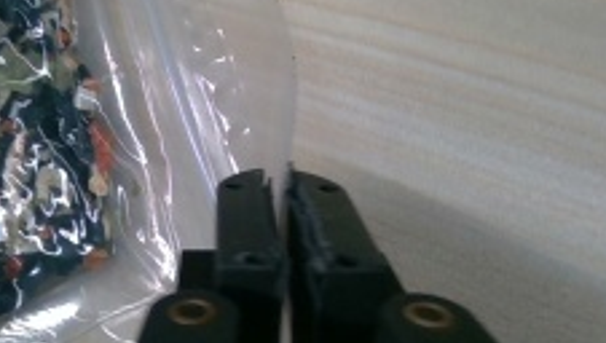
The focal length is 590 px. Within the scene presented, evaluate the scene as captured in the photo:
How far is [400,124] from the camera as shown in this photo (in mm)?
131

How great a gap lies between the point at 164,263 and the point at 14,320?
0.044m

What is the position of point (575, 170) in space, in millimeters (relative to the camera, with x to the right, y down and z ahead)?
(51, 0, 120)

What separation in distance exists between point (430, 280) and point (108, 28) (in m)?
0.107

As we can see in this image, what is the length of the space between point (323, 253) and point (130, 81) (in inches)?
3.62

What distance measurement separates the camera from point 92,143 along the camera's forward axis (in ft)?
0.465

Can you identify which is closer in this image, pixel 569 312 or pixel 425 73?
pixel 569 312

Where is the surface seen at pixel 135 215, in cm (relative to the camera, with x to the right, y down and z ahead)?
(-4.0, 1.1, 13.6)

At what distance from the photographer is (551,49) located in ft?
0.422

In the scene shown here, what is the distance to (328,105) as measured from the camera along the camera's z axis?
13.6 centimetres

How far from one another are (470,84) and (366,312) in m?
0.072

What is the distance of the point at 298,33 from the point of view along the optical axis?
144 millimetres

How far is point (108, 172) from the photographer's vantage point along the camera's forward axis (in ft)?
0.462

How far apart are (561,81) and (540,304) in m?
0.045

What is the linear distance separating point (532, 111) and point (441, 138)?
0.059 ft

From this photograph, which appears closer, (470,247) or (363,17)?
(470,247)

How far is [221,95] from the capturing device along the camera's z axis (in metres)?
0.144

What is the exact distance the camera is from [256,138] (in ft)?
0.440

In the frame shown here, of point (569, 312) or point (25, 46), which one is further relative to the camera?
point (25, 46)

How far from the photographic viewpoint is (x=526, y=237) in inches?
4.65

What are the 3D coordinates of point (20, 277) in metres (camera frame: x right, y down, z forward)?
(-0.067, 0.025, 0.130)
